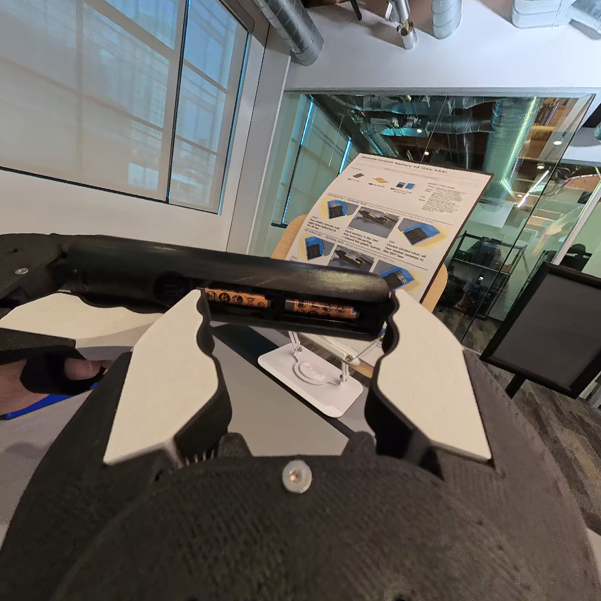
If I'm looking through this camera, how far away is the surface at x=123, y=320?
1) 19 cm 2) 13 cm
2)

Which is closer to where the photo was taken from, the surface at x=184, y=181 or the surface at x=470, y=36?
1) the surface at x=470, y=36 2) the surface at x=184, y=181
1)

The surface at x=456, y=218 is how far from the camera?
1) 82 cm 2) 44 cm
2)

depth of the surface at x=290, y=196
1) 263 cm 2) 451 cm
2)

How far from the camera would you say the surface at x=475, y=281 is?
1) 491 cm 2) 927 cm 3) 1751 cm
1)

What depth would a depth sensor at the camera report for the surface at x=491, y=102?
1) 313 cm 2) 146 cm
1)

